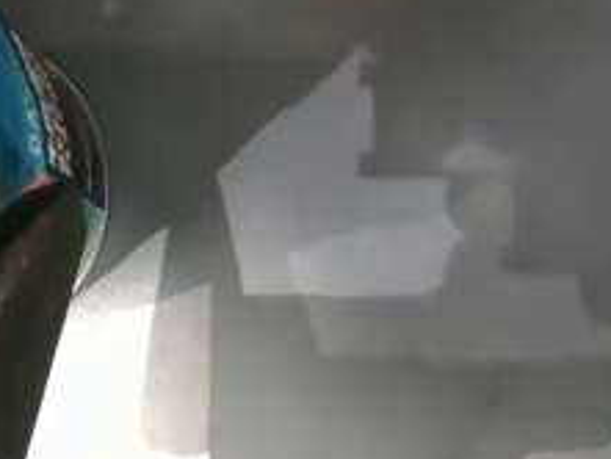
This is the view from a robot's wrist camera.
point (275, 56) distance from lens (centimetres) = 20.1
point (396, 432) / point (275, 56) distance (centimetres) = 8.6
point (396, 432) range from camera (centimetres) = 18.8
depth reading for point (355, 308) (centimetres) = 19.2
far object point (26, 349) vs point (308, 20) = point (308, 20)
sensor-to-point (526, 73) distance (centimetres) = 20.3
